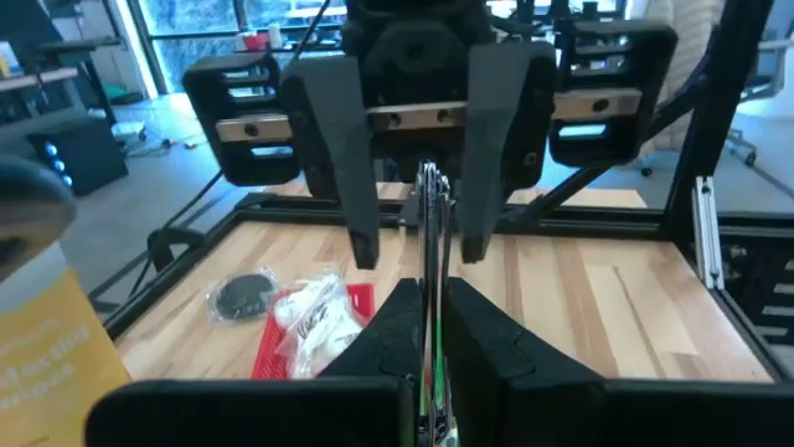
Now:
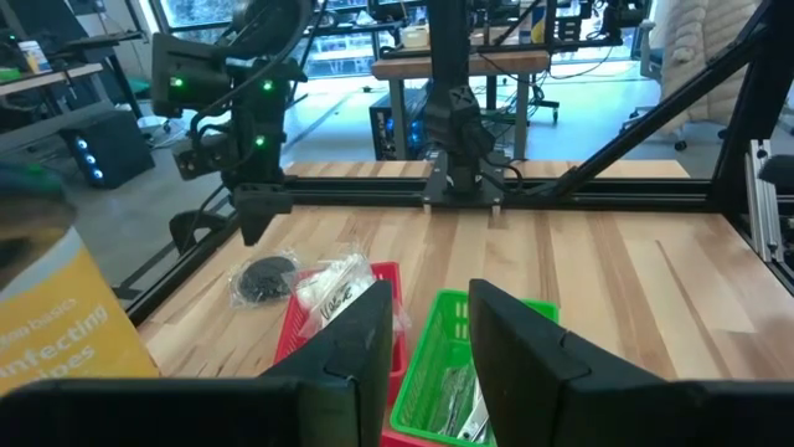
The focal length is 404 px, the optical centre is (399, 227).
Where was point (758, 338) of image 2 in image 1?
[699, 360]
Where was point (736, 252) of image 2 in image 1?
[683, 279]
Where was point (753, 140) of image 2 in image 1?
[698, 177]
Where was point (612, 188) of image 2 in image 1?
[576, 215]
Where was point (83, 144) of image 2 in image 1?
[53, 150]
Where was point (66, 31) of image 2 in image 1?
[40, 34]
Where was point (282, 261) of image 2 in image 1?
[260, 279]
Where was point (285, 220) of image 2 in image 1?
[264, 238]
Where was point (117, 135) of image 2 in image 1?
[90, 142]
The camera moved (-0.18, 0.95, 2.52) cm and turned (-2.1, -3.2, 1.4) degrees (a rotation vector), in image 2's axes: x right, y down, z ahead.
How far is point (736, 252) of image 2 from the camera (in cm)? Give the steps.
Match in image 1: (683, 279)
Lens distortion: small
Corrected for the turn = (683, 279) rotated by (2.1, 3.2, -1.4) degrees = (718, 258)
Parallax in x = 718 - 736 = -18 px
Pixels from centre = 718 - 399 = 319 px
Depth = (focal length * move right - pixels from centre * move ahead) / parallax = (404 * (-0.18) - 319 * 2.52) / (-18) = (-72.72 - 803.88) / (-18) = -876.6 / (-18) = 48.7 cm
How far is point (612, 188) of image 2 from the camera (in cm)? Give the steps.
Match in image 1: (576, 215)
Lens distortion: small
Corrected for the turn = (576, 215) rotated by (2.1, 3.2, -1.4) degrees = (603, 195)
Parallax in x = 603 - 612 = -9 px, too small to triangulate
Depth by eye: about 61.7 cm
